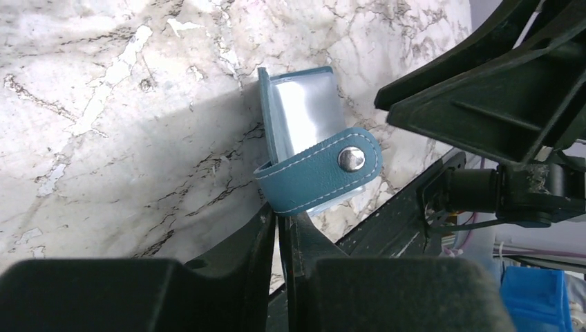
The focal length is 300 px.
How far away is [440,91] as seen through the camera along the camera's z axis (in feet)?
0.551

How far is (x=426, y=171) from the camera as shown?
0.404 metres

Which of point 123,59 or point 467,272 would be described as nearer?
point 467,272

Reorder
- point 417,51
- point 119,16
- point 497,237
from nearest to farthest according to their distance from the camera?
point 119,16 < point 417,51 < point 497,237

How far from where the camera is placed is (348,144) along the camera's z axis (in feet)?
0.333

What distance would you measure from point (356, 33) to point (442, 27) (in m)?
0.259

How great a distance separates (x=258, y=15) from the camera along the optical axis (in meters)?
0.200

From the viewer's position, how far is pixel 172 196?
158 mm

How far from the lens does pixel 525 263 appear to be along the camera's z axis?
0.655 meters

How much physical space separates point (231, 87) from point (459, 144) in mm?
142

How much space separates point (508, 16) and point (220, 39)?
18.0 cm

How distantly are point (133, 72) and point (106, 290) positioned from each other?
140mm

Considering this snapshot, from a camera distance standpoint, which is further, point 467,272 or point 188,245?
point 188,245

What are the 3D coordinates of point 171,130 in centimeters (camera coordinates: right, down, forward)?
(-6.6, -2.1, 15.7)

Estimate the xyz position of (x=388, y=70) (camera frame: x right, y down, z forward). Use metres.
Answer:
(0.102, -0.109, 0.330)

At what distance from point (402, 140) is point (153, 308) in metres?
0.357

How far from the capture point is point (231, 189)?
0.185 meters

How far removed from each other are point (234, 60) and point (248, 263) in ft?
0.483

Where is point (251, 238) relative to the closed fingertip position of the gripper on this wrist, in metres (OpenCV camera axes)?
(-0.006, 0.003, -0.056)

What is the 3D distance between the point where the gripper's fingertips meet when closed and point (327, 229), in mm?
113

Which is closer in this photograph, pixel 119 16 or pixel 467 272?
pixel 467 272

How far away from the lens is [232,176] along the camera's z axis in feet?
0.606

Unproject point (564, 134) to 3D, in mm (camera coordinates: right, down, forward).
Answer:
(150, -20, 166)

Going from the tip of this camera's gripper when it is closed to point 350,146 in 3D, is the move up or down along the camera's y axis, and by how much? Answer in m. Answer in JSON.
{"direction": "up", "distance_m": 0.026}

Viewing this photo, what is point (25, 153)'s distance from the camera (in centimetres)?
11.6

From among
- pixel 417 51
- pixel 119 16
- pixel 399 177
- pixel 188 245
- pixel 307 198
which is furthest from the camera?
pixel 417 51

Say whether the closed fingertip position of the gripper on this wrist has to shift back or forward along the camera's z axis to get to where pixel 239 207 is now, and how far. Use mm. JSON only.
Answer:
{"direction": "forward", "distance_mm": 40}
